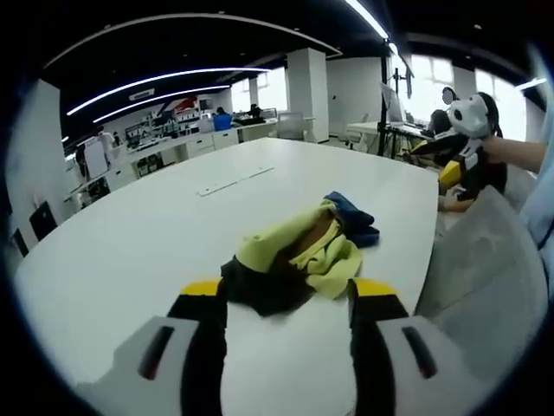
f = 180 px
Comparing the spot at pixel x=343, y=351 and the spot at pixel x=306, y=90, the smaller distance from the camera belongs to the spot at pixel x=343, y=351.
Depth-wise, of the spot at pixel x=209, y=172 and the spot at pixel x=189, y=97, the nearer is the spot at pixel x=209, y=172.
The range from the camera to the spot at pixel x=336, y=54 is 12.0 feet.
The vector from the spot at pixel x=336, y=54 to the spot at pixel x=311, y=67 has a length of 3.9 feet.
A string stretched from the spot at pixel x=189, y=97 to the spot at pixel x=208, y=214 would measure 23.4 feet.
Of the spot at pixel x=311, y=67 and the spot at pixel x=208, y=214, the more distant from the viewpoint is the spot at pixel x=311, y=67.
